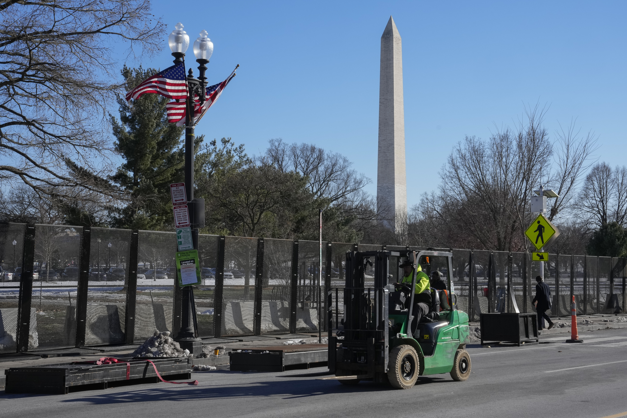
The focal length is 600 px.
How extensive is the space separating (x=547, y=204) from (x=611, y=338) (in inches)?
470

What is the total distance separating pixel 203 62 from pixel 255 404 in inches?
305

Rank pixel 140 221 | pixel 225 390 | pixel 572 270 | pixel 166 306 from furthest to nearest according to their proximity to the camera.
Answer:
pixel 140 221 > pixel 572 270 > pixel 166 306 > pixel 225 390

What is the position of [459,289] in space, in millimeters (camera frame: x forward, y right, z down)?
(21438, 5178, 2872)

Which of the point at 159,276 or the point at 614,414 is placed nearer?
the point at 614,414

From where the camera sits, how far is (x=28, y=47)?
13.9 meters

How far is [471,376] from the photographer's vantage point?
10.8 metres

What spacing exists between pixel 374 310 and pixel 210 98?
6903 millimetres

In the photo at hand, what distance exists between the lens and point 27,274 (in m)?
11.9

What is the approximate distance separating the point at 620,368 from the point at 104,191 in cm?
1351

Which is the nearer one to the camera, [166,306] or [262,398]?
[262,398]

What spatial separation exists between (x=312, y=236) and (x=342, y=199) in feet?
91.9

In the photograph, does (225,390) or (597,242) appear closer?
(225,390)

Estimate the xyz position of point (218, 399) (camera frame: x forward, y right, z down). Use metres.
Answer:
(8.44, -1.33, 2.66)

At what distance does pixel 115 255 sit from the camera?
1338 cm

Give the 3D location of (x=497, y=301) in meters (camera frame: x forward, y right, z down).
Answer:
(22.56, 6.88, 3.47)

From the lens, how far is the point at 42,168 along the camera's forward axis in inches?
635

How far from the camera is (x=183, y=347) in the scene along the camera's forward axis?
12.1m

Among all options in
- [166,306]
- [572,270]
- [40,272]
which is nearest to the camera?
[40,272]

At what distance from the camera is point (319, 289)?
1475 centimetres

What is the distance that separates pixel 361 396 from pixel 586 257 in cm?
2196

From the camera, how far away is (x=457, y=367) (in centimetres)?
1009

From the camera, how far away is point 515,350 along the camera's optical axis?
1548cm
